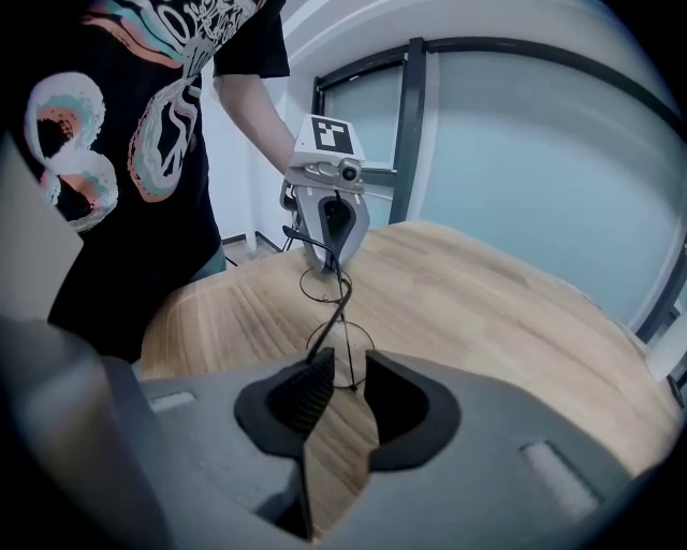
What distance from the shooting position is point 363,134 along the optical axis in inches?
39.04

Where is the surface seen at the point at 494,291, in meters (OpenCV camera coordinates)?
(0.247, 0.035, 0.215)

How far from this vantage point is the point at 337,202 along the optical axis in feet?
0.646

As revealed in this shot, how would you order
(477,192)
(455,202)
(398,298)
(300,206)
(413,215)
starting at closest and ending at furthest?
(300,206)
(398,298)
(477,192)
(455,202)
(413,215)

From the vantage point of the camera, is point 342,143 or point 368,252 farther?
point 368,252

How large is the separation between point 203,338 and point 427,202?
1.097m

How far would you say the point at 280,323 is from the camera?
14.6cm

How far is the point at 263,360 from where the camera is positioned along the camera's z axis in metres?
0.113

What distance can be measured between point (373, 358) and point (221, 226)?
95.33 inches

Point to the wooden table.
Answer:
[505, 321]

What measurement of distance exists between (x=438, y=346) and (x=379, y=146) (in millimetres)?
1248

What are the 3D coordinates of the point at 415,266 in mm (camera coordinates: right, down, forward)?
(119, -7, 264)

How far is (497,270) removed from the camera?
286 mm

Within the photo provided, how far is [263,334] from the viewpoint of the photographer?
134mm

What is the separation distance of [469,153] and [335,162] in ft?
3.000

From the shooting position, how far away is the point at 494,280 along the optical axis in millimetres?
244

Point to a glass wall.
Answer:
[516, 161]

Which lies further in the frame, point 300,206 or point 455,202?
point 455,202

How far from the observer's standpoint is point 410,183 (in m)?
0.858
